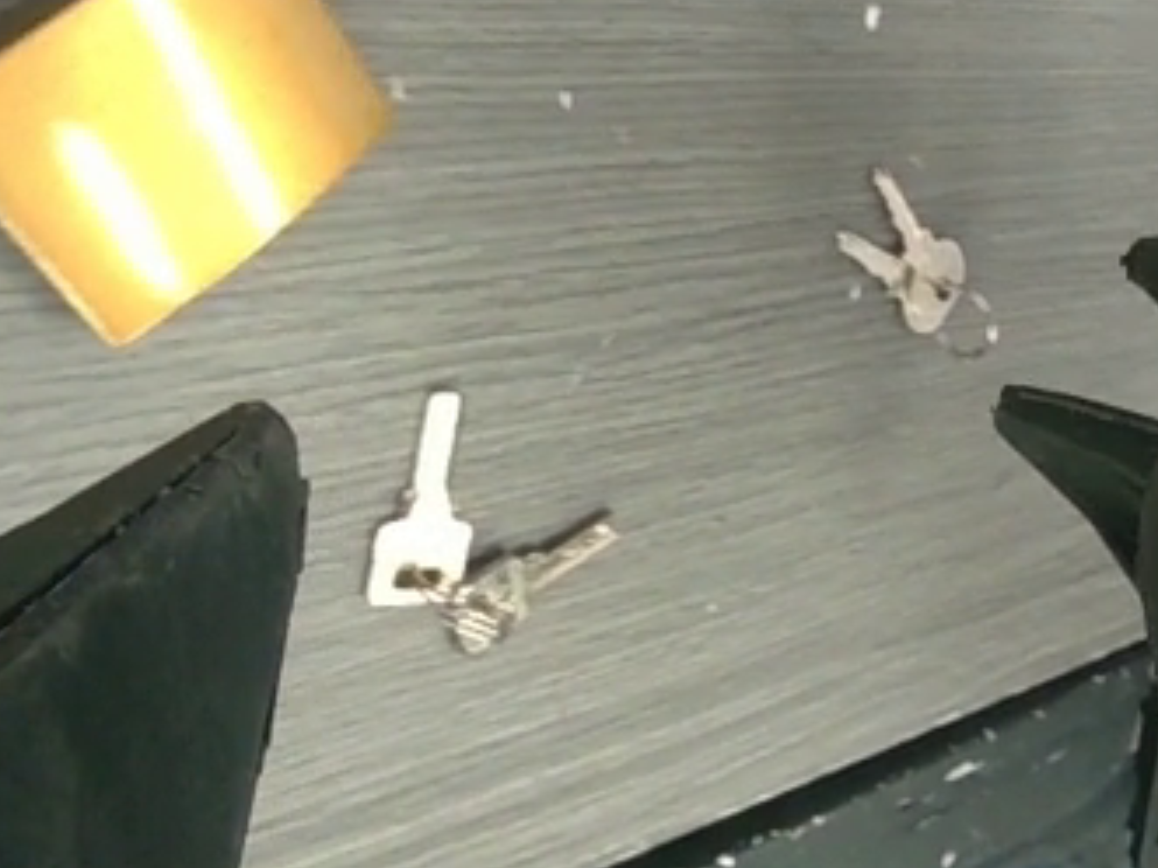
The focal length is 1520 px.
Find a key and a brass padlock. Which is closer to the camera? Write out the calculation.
Key: at (428, 537), depth ≈ 28.0 cm
Brass padlock: at (169, 110), depth ≈ 21.3 cm
Depths: 21.3 < 28.0
Closer to the camera: brass padlock
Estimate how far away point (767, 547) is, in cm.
34.7
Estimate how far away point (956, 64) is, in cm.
35.1
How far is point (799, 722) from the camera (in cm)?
37.2
